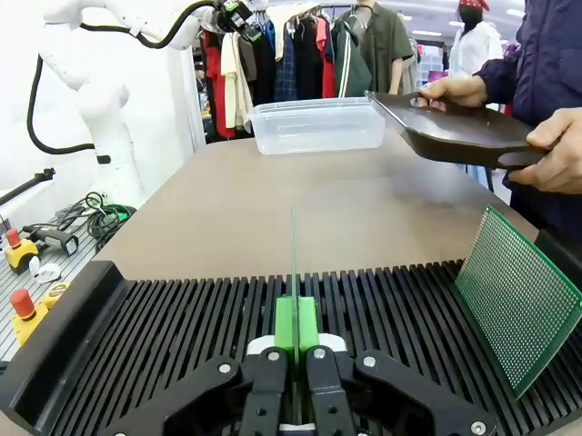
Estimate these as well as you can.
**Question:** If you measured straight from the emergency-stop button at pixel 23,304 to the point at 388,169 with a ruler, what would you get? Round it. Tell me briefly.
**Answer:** About 27 inches apart.

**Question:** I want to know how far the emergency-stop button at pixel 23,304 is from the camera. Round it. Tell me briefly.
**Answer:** Close to 14 inches.

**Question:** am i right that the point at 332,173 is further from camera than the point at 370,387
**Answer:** Yes

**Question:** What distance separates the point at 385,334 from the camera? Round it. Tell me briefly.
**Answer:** The depth is 8 inches.

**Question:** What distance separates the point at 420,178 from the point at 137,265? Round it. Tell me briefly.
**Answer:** approx 18 inches

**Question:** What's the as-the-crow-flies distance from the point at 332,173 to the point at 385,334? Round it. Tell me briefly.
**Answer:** I'd say 17 inches.

